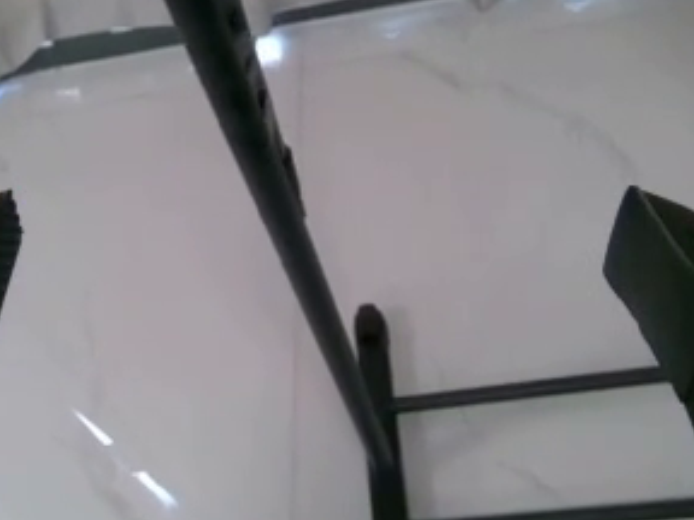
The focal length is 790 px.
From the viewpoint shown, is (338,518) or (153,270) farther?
(153,270)

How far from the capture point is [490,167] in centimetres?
111.8

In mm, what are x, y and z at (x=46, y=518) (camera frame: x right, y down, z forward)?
(-364, 316, 924)

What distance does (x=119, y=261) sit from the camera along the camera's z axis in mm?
1137

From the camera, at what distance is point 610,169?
42.49 inches

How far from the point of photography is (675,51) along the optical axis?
1180mm

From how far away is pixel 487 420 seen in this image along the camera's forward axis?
91.0 cm

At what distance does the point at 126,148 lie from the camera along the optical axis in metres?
1.272

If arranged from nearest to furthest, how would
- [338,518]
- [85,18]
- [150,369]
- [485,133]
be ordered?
[338,518]
[150,369]
[485,133]
[85,18]

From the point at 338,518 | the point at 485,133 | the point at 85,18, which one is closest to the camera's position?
the point at 338,518

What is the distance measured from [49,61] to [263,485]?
0.931 metres

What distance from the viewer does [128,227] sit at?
1.170m

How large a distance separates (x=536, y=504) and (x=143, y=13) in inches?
39.79

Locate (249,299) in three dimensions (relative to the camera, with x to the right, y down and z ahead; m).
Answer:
(-0.133, 0.054, 1.059)

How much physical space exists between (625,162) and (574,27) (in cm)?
27.9

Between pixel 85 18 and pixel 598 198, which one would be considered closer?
pixel 598 198

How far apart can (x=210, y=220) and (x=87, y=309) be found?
22.1 cm

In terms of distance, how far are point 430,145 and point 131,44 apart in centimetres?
60.2

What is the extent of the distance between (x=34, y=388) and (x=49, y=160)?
1.434ft

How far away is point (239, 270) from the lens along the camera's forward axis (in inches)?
42.99

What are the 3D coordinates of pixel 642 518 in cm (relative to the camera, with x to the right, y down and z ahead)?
(29.1, 25.8, 82.5)

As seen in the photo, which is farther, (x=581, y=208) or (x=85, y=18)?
(x=85, y=18)

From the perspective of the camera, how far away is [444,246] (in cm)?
105.5
